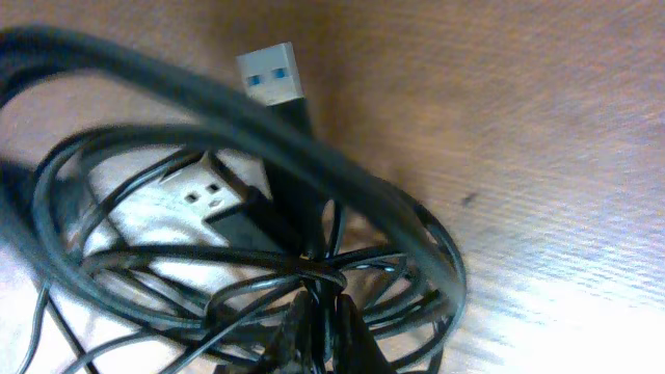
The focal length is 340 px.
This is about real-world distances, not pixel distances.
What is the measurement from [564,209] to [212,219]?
0.120 metres

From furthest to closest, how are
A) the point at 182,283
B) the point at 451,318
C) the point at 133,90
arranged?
the point at 182,283 > the point at 133,90 > the point at 451,318

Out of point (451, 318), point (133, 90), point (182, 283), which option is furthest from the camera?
point (182, 283)

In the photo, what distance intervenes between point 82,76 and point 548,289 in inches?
7.92

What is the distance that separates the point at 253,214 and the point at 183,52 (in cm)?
6.8

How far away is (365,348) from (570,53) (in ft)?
0.314

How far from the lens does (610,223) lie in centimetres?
10.0

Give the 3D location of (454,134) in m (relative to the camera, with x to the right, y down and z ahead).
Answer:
(0.040, -0.016, 0.107)

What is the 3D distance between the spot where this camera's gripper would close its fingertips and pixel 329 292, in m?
0.015

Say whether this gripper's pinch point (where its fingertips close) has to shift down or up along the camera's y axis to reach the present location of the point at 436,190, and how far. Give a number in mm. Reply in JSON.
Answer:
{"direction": "up", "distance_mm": 33}

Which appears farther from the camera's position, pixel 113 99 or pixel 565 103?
pixel 113 99

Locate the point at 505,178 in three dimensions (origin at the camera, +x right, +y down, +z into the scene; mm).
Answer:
(55, -2, 106)

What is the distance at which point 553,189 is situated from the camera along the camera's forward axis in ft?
0.336

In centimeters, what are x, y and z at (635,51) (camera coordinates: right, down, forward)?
(8.1, -3.6, 8.9)

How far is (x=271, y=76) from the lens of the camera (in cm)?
11.3

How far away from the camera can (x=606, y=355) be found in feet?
0.359

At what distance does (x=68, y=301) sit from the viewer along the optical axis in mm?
187

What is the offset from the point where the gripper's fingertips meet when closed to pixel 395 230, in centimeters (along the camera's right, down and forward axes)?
(2.1, -2.1, 1.3)

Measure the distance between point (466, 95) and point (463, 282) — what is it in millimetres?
62

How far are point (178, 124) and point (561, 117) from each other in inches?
5.31

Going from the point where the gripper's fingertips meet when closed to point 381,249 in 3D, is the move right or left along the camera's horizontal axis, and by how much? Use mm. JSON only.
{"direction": "right", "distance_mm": 19}

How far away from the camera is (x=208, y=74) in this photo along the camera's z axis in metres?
0.128

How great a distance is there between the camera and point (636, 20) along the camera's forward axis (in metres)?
0.087

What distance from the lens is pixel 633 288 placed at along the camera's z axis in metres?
0.102

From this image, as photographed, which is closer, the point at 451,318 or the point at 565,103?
the point at 565,103

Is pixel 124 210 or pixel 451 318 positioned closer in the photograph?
pixel 451 318

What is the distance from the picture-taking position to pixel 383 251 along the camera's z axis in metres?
0.118
